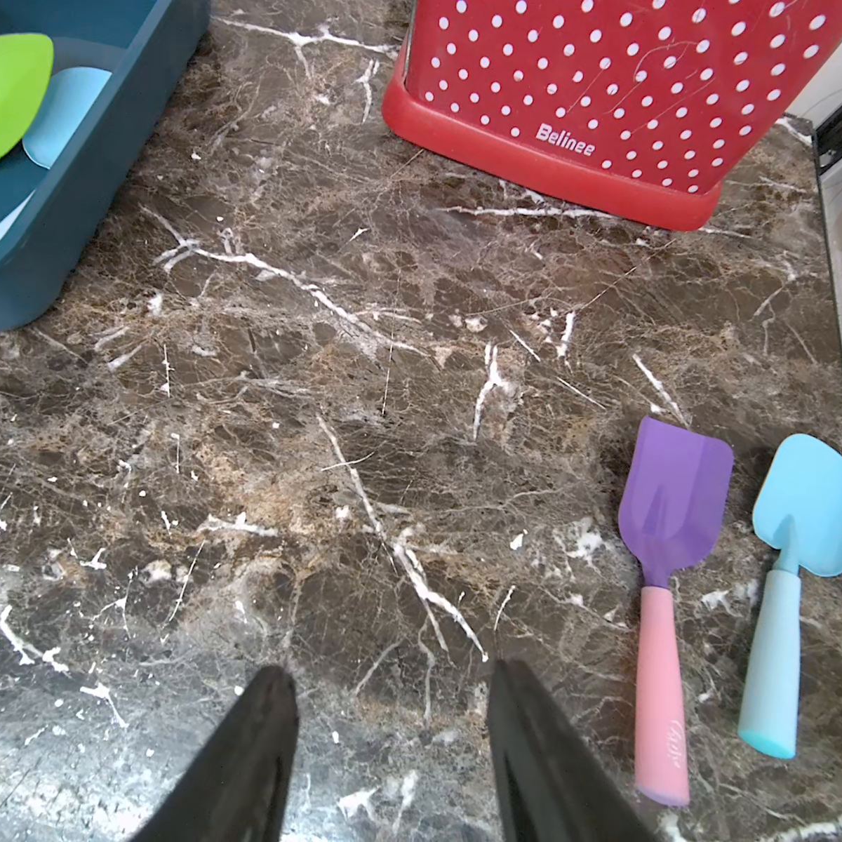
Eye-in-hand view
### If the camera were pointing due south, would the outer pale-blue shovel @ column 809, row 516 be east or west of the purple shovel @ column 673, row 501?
west

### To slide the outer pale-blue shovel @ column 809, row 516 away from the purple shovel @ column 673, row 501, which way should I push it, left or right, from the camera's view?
right

